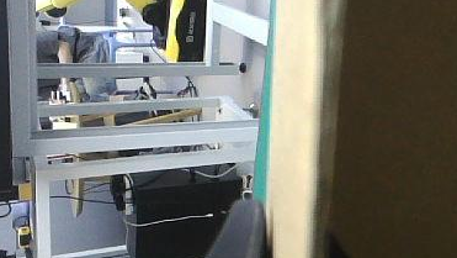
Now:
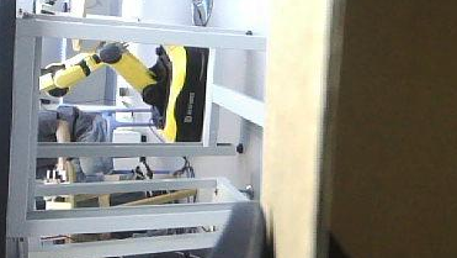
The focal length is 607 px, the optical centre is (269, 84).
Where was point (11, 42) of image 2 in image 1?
out of view
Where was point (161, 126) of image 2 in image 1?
[163, 46]
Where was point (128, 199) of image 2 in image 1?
[133, 119]
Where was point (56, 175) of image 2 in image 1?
[60, 96]
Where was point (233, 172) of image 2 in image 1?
[236, 91]
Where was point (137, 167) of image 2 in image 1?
[140, 87]
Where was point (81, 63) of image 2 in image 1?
out of view
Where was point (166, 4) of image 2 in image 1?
out of view
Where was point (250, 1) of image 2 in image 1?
out of view
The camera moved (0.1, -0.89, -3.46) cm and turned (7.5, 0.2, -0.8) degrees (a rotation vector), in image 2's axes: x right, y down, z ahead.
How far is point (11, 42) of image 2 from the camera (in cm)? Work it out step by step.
In image 1: out of view, so can't triangulate
Depth: about 156.9 cm
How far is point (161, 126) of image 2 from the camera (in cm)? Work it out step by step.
In image 1: (163, 46)
Lens distortion: small
Corrected for the turn = (163, 46) rotated by (-7.5, -0.2, 0.8) degrees = (161, 124)
Parallax in y = 124 - 126 = -2 px, too small to triangulate
Depth: about 346.6 cm
